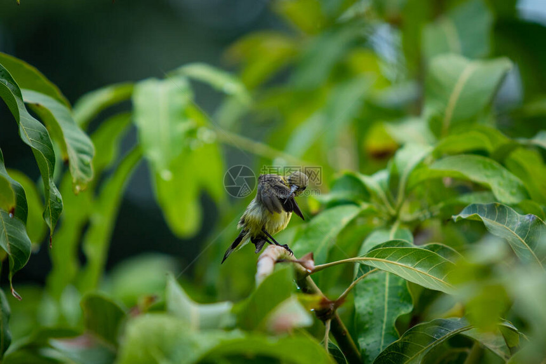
(1) How far is the wet leaf at (65, 136) beyond the point at (398, 263) as seen from the camera?
(a) 0.018m
(b) 0.033m
(c) 0.010m
(d) 0.058m
Solution: d
(2) How far is the point at (426, 296) beyond the thin twig at (312, 289) as seen from the camera?
(a) 0.199m
(b) 0.365m
(c) 0.108m
Solution: c
(3) How far is the point at (69, 133) beyond the point at (534, 233) as seen from the camera?
(a) 0.036m
(b) 0.060m
(c) 0.013m
(d) 0.022m
Solution: b
